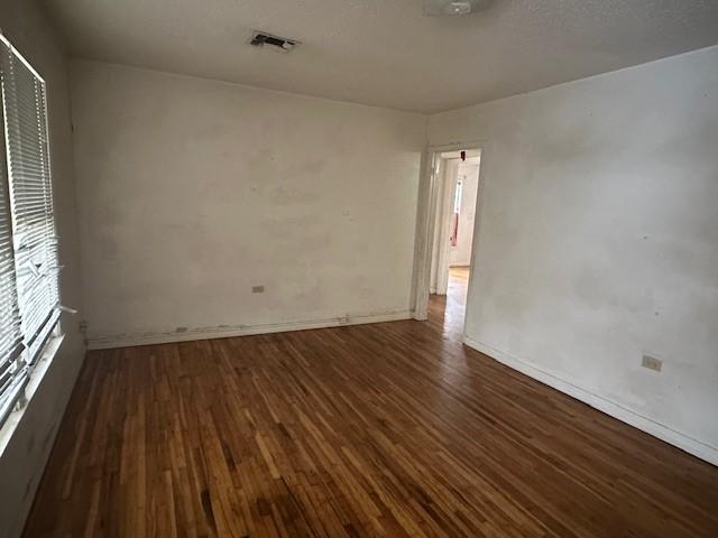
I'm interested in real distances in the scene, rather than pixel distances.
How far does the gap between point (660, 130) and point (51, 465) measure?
4.27 m

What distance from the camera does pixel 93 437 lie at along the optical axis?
254 centimetres

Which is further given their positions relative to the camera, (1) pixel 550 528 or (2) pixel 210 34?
(2) pixel 210 34

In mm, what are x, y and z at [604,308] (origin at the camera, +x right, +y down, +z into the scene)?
(1898, 308, 3207)

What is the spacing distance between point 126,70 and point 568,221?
4014 millimetres

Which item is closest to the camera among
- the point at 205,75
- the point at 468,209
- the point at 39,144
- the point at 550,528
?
the point at 550,528

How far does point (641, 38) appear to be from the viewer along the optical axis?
242cm

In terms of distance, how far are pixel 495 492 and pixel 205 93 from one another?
13.1 feet

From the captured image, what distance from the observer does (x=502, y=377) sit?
3760 mm

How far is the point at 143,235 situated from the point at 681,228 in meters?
4.32

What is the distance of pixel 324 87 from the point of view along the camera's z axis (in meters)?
3.97

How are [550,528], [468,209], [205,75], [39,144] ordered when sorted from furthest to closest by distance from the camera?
[468,209]
[205,75]
[39,144]
[550,528]

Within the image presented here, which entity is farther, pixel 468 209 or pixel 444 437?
pixel 468 209

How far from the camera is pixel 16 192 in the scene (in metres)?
1.99

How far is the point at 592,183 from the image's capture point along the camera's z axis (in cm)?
324

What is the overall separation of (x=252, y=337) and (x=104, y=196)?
1.94 meters

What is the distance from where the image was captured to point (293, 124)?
14.3ft

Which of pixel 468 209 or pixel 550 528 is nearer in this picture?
pixel 550 528

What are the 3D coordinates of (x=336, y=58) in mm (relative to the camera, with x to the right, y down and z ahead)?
(-171, -1560, 3072)

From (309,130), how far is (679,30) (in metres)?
3.16

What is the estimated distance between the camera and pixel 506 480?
2363mm

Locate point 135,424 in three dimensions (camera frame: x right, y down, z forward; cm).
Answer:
(-146, 102, 271)

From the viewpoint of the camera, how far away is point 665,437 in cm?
286
